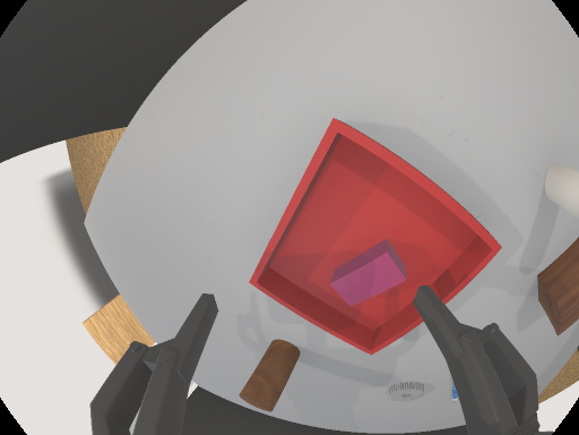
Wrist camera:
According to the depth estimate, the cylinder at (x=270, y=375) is 7 inches from the camera.
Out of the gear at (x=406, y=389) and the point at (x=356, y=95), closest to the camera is the point at (x=356, y=95).
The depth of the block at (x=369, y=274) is 5 inches.
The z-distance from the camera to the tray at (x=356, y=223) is 5 inches.
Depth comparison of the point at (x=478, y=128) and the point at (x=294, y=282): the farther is the point at (x=294, y=282).
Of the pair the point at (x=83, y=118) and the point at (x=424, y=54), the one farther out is the point at (x=83, y=118).
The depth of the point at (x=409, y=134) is 4 inches.
